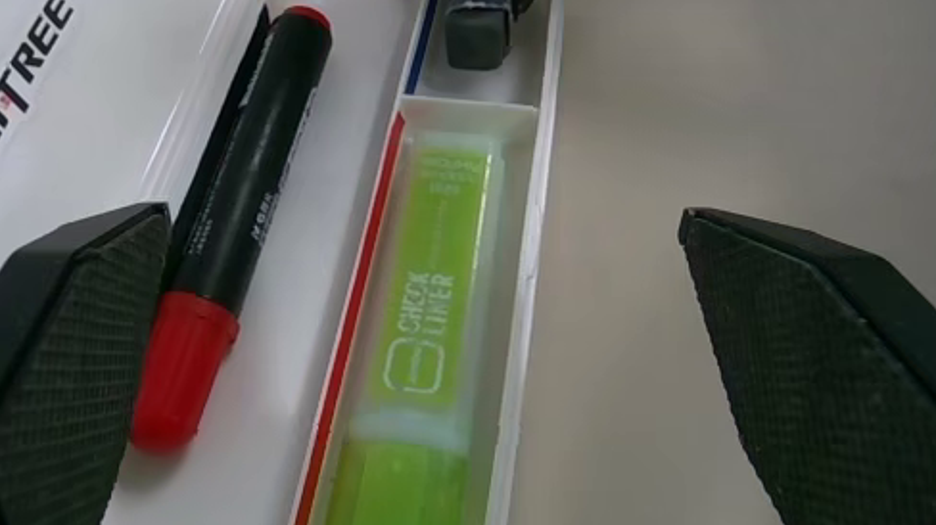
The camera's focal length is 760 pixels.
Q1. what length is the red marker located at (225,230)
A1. That's around 11.1 centimetres.

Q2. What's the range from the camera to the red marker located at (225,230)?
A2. The red marker located at (225,230) sits about 16.1 centimetres away.

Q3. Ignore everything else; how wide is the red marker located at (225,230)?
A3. I'd say 1.5 centimetres.

